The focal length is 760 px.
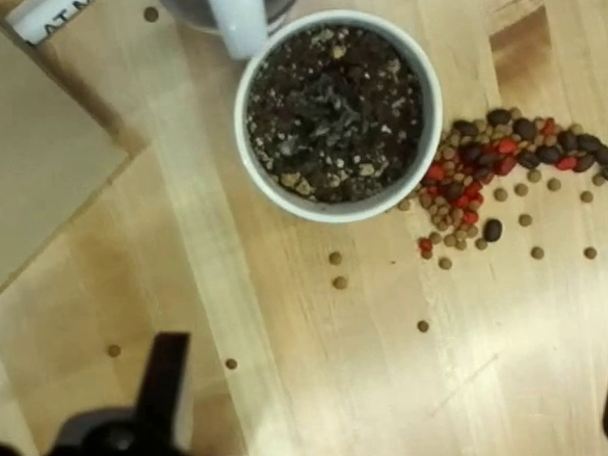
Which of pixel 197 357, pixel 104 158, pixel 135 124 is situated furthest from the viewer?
pixel 197 357

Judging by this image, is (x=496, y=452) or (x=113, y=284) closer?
(x=113, y=284)

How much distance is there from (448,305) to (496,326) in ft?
0.09

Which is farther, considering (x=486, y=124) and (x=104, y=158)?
(x=486, y=124)

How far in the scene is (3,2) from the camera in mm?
335

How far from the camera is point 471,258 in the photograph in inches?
14.68

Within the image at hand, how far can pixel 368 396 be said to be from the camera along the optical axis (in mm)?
385

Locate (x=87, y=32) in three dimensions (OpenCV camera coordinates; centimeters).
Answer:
(-9.7, -8.7, 34.2)

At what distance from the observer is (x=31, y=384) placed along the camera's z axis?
37.4cm

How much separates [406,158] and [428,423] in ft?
0.49

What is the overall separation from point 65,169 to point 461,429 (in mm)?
234

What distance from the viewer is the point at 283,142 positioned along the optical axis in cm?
32.1

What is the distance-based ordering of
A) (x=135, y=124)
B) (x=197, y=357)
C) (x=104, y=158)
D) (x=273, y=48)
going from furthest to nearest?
(x=197, y=357) → (x=135, y=124) → (x=104, y=158) → (x=273, y=48)

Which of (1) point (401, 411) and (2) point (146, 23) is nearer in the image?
(2) point (146, 23)

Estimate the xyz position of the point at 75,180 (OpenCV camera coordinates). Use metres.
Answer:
(-0.099, -0.021, 0.327)

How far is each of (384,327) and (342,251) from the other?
0.146 ft

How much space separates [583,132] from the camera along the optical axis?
0.36 metres

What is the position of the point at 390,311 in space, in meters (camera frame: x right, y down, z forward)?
(0.042, 0.041, 0.376)

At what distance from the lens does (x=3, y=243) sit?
33.2 centimetres

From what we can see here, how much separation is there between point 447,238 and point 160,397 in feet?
0.86

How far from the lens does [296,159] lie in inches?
12.68

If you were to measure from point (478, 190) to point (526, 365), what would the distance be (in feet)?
0.31

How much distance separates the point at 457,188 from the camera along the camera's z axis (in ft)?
1.17
